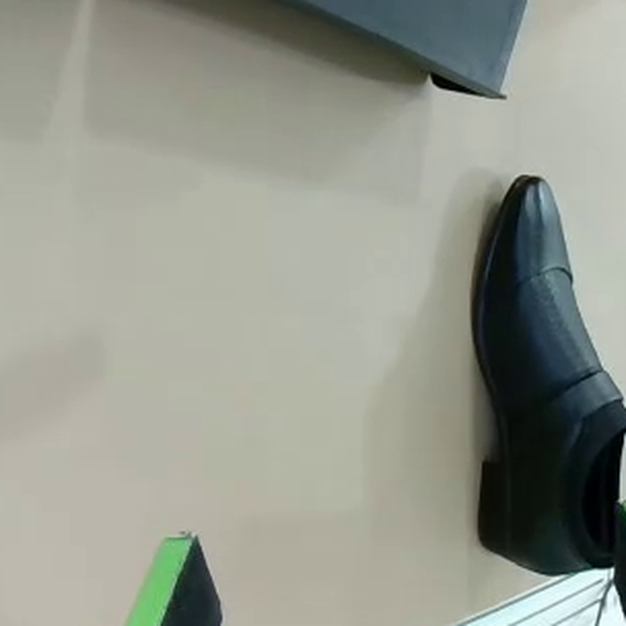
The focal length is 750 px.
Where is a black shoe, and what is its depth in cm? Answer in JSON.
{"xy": [561, 419], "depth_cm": 46.1}
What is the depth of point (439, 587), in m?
0.498
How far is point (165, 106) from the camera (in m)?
0.327
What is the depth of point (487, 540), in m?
0.516
